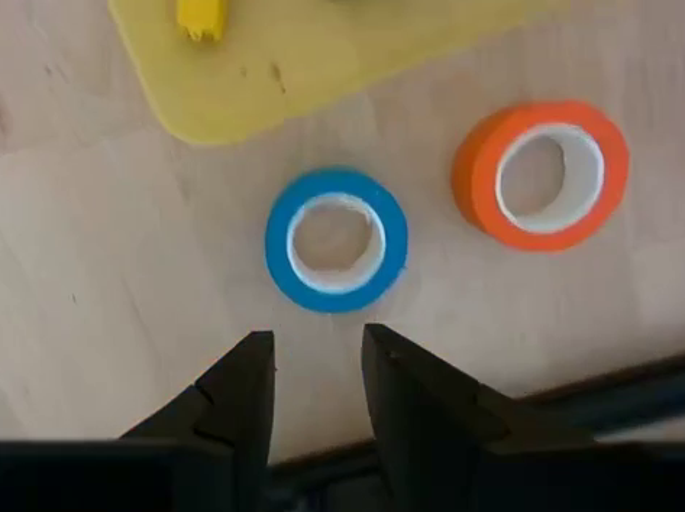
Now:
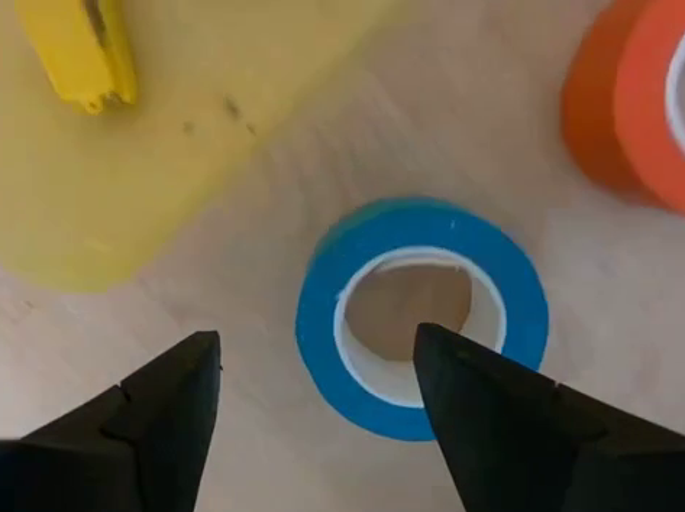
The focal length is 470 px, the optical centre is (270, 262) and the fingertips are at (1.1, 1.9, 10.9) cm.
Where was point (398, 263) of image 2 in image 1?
[340, 203]
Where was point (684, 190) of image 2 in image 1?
[495, 225]
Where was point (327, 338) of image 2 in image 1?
[286, 236]
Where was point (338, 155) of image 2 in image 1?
[327, 129]
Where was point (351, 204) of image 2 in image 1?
[324, 161]
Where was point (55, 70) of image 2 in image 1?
[185, 3]
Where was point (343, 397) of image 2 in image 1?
[285, 276]
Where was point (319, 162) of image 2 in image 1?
[315, 128]
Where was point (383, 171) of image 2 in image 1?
[350, 149]
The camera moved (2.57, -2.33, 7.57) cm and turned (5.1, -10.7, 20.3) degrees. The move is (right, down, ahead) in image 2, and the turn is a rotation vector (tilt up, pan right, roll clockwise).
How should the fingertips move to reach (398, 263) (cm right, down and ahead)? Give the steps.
Same point in image 1: (340, 203)
Lens distortion: small
Without the rotation = (340, 203) rotated by (-5.1, 10.7, -20.3) degrees = (412, 206)
Shift in y = 206 - 263 = -57 px
Pixels from centre = 206 - 262 = -56 px
Depth = (focal length × move down - pixels from centre × move ahead) / shift = (470 × (-2.33) - (-56) × 7.57) / (-57) = (-1095.1 - (-423.92)) / (-57) = -671.18 / (-57) = 11.8 cm
Right of the camera = (x - centre x) × depth / focal length = (398 - 270) × 11.8 / 470 = 3.2 cm
Down from the camera = (y - centre y) × depth / focal length = (263 - 262) × 11.8 / 470 = 0.0 cm
From the fingertips = (right, down, depth) - fingertips = (3.2, 0.0, 11.8) - (1.1, 1.9, 10.9) = (2.1, -1.9, 0.9) cm
Would the fingertips close on that exact spot? no
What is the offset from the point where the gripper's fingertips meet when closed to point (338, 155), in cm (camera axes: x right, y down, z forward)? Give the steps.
Same point in image 1: (327, 129)
Lens distortion: small
Without the rotation = (327, 129) rotated by (-5.1, 10.7, -20.3) degrees = (371, 142)
Shift in x = 371 - 338 = 33 px
Pixels from centre = 371 - 270 = 101 px
Depth = (focal length × move right - pixels from centre × move ahead) / shift = (470 × 2.57 - 101 × 7.57) / 33 = (1207.9 - 764.57) / 33 = 443.33 / 33 = 13.4 cm
Right of the camera = (x - centre x) × depth / focal length = (338 - 270) × 13.4 / 470 = 1.9 cm
Down from the camera = (y - centre y) × depth / focal length = (155 - 262) × 13.4 / 470 = -3.1 cm
From the fingertips = (right, down, depth) - fingertips = (1.9, -3.1, 13.4) - (1.1, 1.9, 10.9) = (0.8, -5.0, 2.5) cm
Would the fingertips close on that exact spot? no
